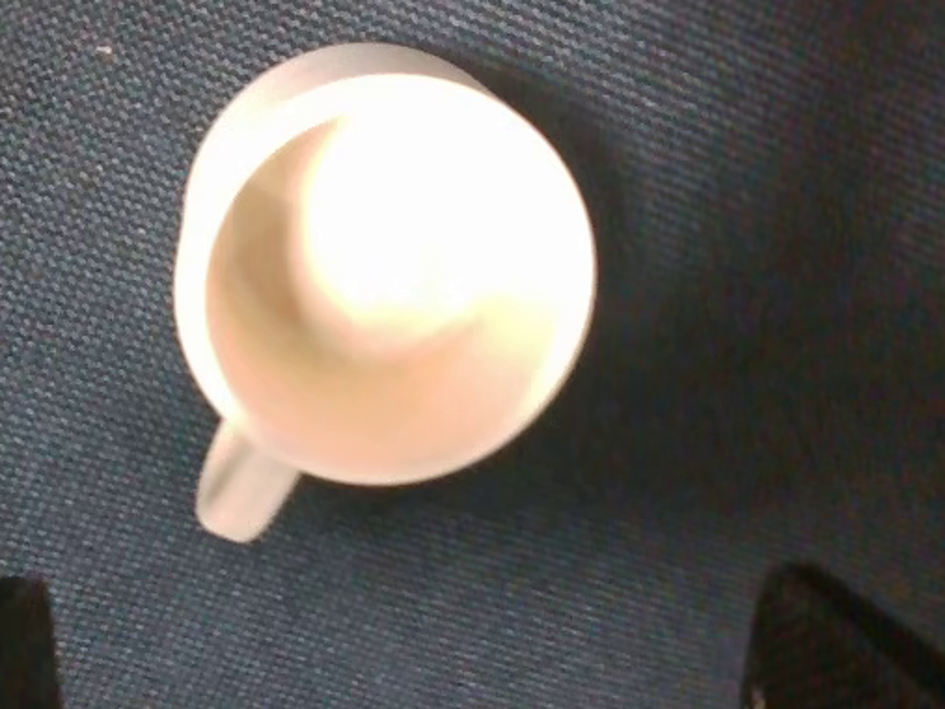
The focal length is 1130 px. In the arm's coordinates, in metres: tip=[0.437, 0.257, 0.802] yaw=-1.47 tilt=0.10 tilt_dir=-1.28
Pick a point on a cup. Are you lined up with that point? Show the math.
Cup: at (386, 265)
Where the gripper would land: (361, 502)
Offset right in the image ~ 0.007 m
Offset up in the image ~ 0.024 m
Image right, in the arm's axes = (cos(yaw), sin(yaw)) = (cos(-1.47), sin(-1.47)) = (0.101, -0.995)
Image up, in the arm's axes = (-sin(yaw), cos(yaw)) = (0.995, 0.101)
Move = offset right * image right + offset up * image up = 0.007 * (0.101, -0.995) + 0.024 * (0.995, 0.101) = (0.025, -0.005) m
New position = tip + move = (0.437, 0.257) + (0.025, -0.005) = (0.462, 0.252) m
Distance to move = sqrt(0.025**2 + (-0.005)**2) = 0.025 m
Lined up (within 0.02 m)? 0.025 >= 0.02, so no
